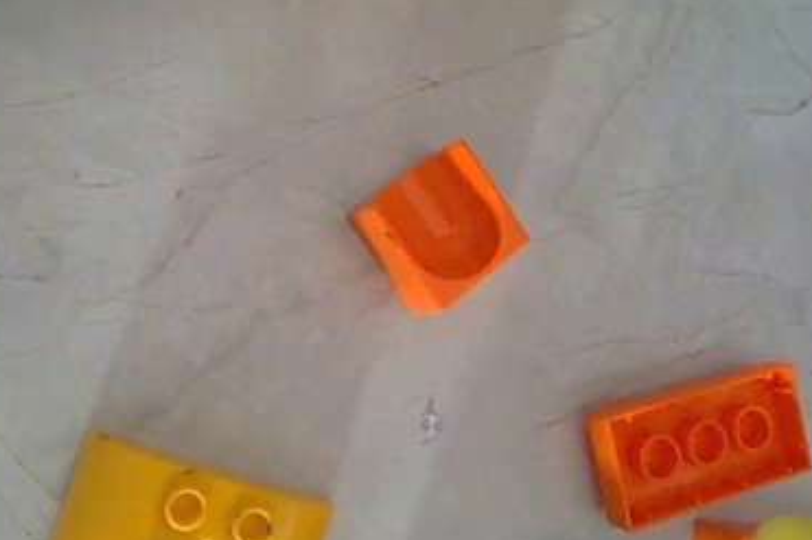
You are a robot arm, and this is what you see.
How wide is the small orange lego at (438, 226), for grasping purposes (inches)? Digits only.
1.3
Determine the distance from the small orange lego at (438, 226) to the yellow lego at (160, 534). (in inches) Digits only.
3.9
